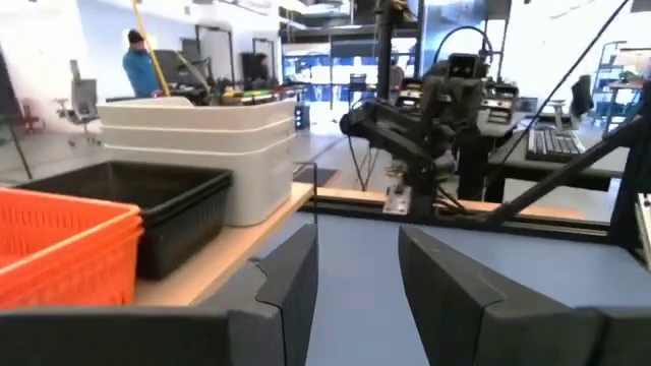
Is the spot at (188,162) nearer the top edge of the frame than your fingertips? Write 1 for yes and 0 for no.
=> 1.
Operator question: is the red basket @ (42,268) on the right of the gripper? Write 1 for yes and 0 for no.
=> 0
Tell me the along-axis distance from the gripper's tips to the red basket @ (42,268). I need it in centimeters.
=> 4.0 centimeters.
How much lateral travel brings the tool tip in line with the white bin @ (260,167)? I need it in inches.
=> 3.2 inches to the left.
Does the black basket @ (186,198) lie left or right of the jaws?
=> Left.
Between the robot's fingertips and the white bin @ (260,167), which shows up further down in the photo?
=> The robot's fingertips.
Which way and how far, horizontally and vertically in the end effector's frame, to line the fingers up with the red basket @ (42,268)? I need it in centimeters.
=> 15.2 centimeters to the left and 3.8 centimeters down.
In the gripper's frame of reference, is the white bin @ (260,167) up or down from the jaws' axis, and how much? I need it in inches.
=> 1.7 inches down.
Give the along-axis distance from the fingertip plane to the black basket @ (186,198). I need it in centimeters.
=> 14.5 centimeters.
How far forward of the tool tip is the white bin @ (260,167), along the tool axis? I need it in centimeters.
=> 23.6 centimeters.
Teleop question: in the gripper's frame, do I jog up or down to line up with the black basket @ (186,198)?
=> Down.
